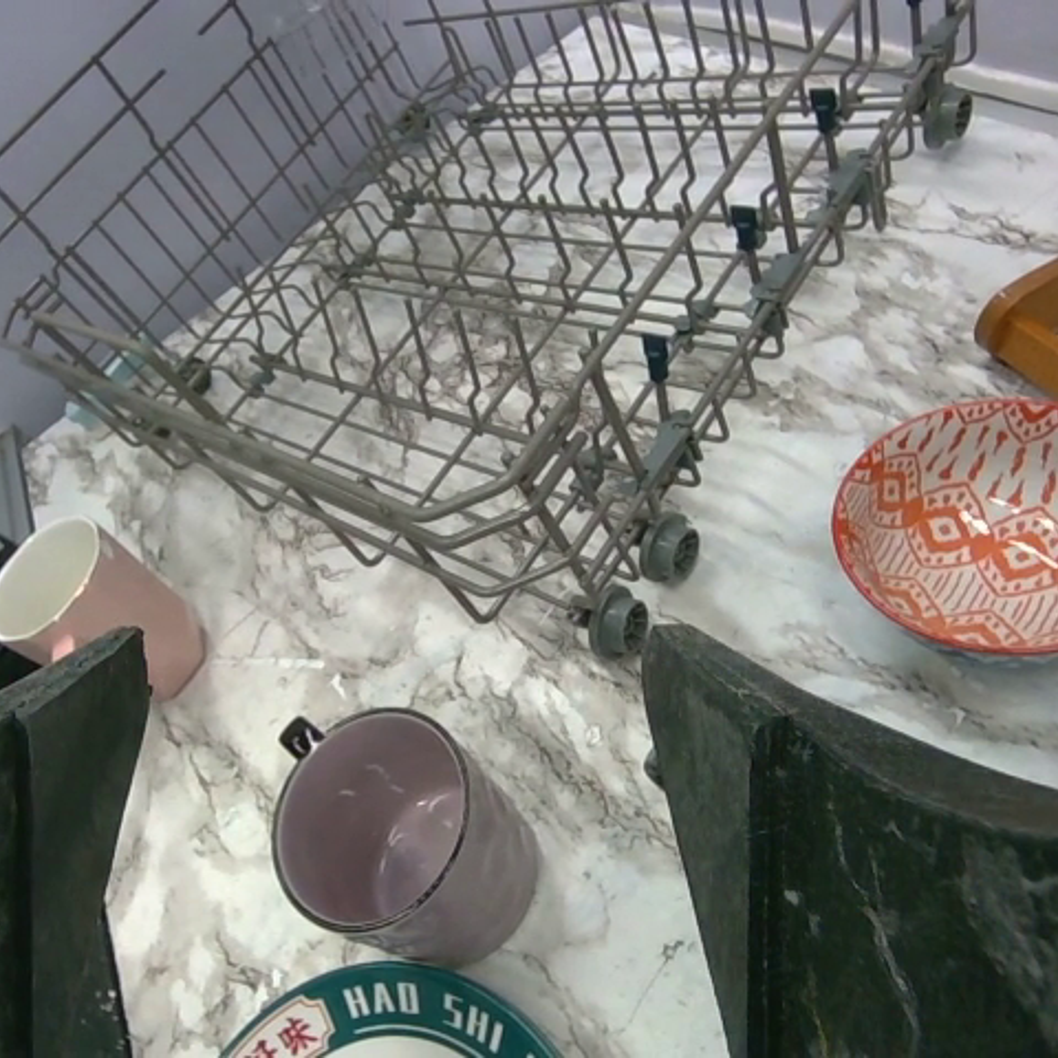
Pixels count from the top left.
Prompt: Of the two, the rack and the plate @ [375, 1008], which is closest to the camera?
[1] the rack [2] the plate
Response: 2

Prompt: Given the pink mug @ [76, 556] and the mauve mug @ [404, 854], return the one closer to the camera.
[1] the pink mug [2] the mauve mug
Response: 2

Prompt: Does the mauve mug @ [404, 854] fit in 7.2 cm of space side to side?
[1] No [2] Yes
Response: 1

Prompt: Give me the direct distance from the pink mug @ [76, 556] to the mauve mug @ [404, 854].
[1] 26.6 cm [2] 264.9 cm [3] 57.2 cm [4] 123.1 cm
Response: 1

